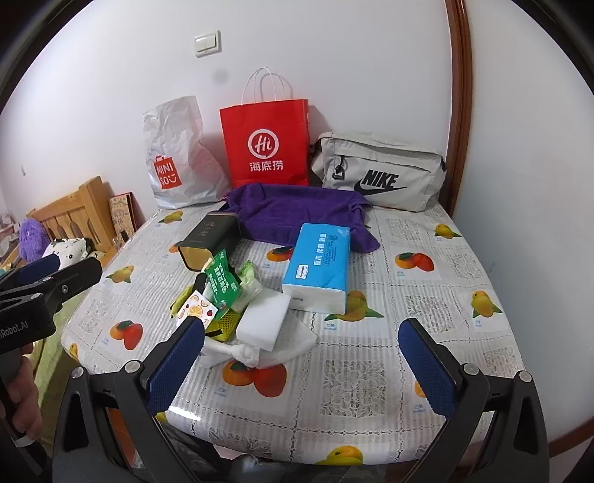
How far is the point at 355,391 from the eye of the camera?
0.231m

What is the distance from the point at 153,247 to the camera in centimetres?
48.1

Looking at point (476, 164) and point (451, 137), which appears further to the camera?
point (451, 137)

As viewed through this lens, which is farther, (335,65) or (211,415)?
(335,65)

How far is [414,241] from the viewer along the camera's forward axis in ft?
1.514

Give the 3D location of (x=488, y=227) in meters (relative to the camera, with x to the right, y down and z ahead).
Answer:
(0.544, -0.073, 0.498)

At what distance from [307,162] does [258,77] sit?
324 millimetres

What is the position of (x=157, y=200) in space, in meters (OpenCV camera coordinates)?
(-0.475, -0.172, 0.629)

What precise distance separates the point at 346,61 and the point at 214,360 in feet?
2.576

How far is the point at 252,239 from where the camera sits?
1.576 ft

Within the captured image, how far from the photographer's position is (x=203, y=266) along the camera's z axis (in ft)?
1.308

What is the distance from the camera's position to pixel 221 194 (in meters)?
0.640

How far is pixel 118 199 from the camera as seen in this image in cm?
76.1

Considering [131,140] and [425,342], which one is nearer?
[425,342]

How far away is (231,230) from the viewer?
1.411ft

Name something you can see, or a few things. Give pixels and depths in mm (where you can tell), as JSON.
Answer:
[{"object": "crumpled white plastic bag", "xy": [260, 353]}, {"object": "blue tissue pack", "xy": [319, 264], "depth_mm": 328}, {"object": "purple towel", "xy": [297, 212], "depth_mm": 555}, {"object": "white sponge block", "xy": [264, 320], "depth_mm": 279}, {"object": "dark tin", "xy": [210, 238], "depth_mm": 386}, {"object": "fruit-print sachet", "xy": [199, 310], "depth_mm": 289}]

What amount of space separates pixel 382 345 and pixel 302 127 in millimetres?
529

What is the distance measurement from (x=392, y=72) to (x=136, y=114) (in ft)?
2.994
